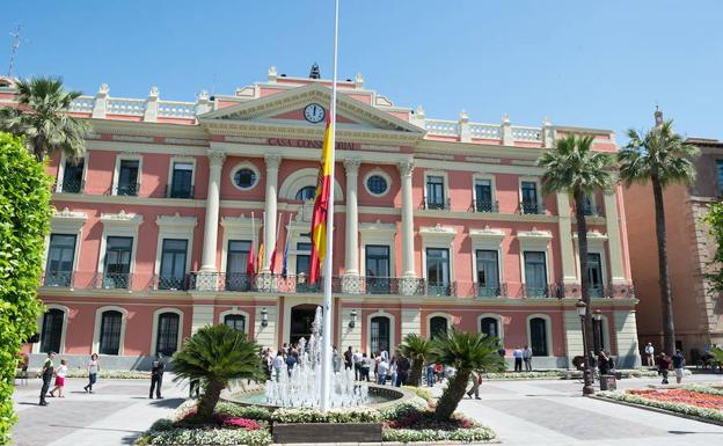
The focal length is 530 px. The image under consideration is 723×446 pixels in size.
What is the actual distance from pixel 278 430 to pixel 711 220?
1914cm

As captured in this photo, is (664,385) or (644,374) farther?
(644,374)

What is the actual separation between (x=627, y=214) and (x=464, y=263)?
55.1 ft

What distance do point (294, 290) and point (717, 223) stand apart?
19.9 meters

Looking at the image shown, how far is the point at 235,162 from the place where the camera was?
31.1 m

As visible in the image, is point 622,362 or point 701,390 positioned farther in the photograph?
point 622,362

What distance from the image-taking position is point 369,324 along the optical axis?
97.1 feet

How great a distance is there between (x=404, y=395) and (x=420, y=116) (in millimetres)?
21854

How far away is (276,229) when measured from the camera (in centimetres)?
3022

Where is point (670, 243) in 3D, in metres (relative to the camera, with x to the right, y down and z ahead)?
(21.08, 1.42, 36.16)

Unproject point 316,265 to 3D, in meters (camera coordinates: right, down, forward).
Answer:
(-1.21, 1.16, 14.38)

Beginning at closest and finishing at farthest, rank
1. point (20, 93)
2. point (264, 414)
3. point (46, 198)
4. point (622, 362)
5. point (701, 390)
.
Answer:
1. point (46, 198)
2. point (264, 414)
3. point (701, 390)
4. point (20, 93)
5. point (622, 362)

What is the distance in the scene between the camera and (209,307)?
28.3 meters

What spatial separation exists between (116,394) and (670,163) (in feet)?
102

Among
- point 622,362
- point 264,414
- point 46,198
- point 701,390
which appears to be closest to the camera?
point 46,198

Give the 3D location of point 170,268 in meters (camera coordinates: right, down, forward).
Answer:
(-10.66, 2.53, 29.62)

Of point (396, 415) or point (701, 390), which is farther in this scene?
point (701, 390)

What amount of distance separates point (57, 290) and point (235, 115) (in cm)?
1331

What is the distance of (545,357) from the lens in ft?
104

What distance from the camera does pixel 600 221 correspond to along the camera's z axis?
1335 inches

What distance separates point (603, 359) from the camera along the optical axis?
2327 cm

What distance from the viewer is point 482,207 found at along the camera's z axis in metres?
33.2

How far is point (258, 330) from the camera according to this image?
92.5 feet
